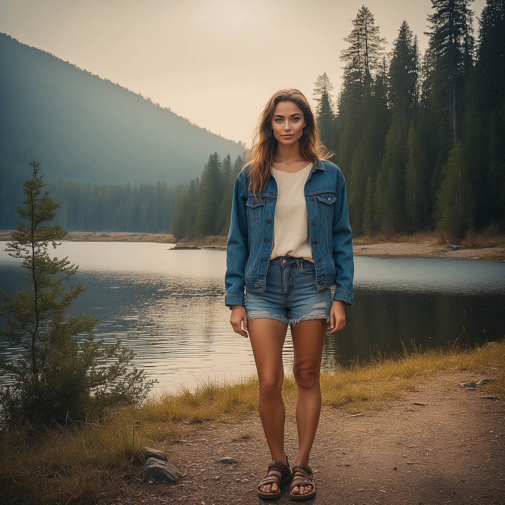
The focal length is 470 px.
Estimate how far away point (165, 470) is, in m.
3.057
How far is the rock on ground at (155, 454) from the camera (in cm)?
330.1
